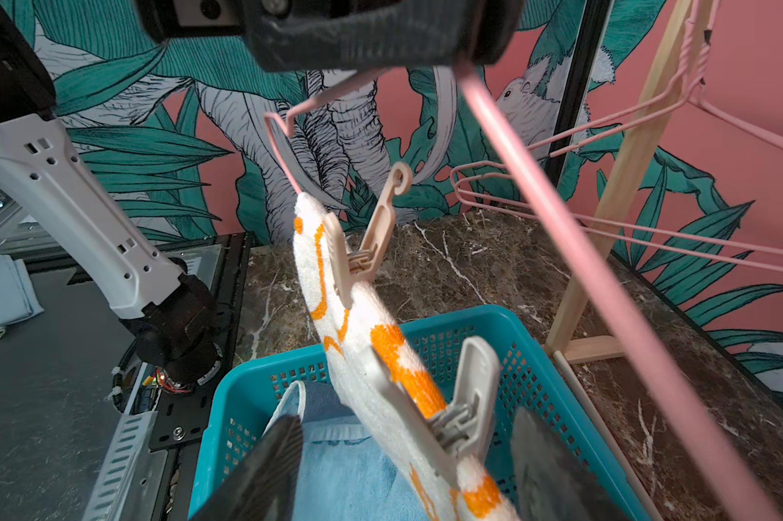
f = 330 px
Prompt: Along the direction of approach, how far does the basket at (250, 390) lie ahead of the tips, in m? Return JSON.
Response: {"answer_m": 0.193}

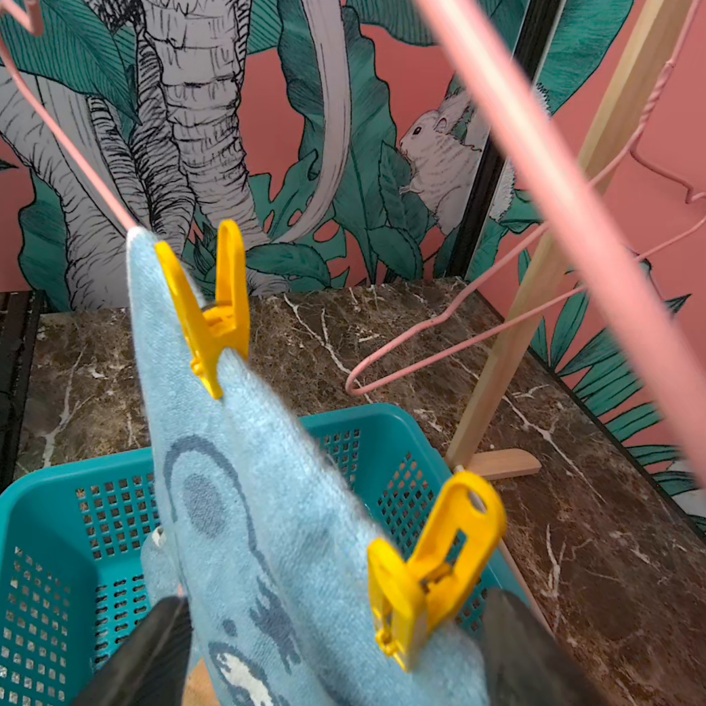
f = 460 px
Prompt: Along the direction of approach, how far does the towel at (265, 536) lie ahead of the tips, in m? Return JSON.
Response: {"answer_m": 0.039}

